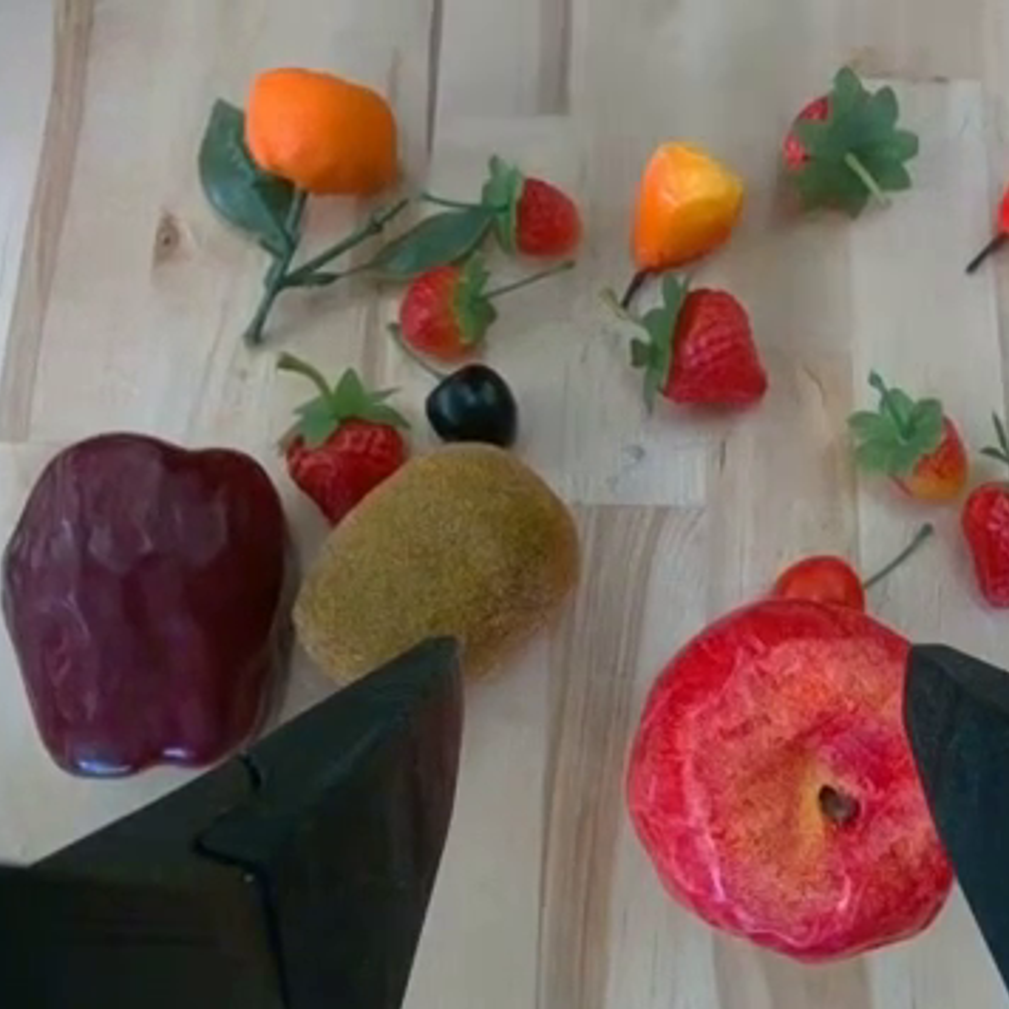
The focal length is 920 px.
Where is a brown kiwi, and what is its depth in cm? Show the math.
Location: (443, 554)
Endpoints: (335, 676), (537, 474)
Span in the image = √((537 − 335)² + (676 − 474)²) = 286 px
Actual span ≈ 6.8 cm
Distance from the camera = focal length × actual span / span in the image = 920 × 6.8 / 286 = 21.9 cm
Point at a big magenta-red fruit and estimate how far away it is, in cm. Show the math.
Location: (789, 772)
Endpoints: (746, 606), (813, 960)
Span in the image = √((813 − 746)² + (960 − 606)²) = 360 px
Actual span ≈ 7.2 cm
Distance from the camera = focal length × actual span / span in the image = 920 × 7.2 / 360 = 18.4 cm
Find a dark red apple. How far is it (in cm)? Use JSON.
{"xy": [143, 593], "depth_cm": 20.7}
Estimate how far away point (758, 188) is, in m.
0.28
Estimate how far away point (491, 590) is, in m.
0.21
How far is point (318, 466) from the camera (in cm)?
24.8
